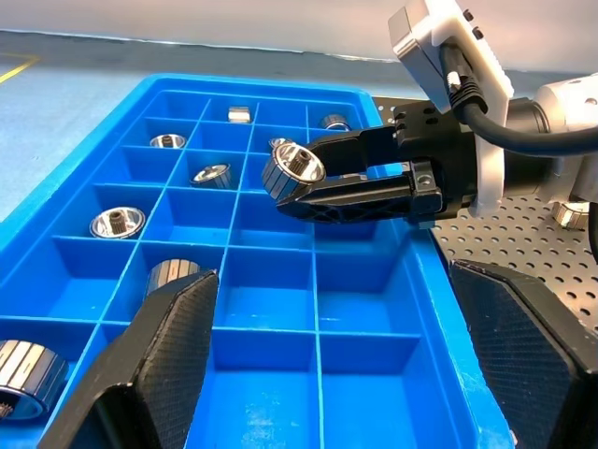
Which is closer to where the photo was taken from, the point at column 325, row 215 or the point at column 310, row 46?

The point at column 325, row 215.

For my depth test, please say which of the point at column 509, row 134 and the point at column 324, row 296 is the farther object.

The point at column 324, row 296.

Which sits further from the lens, the point at column 302, row 181 or the point at column 509, row 305?

The point at column 302, row 181.

How far is the point at column 300, row 411 from me, looking through this camera?

17.8 cm.

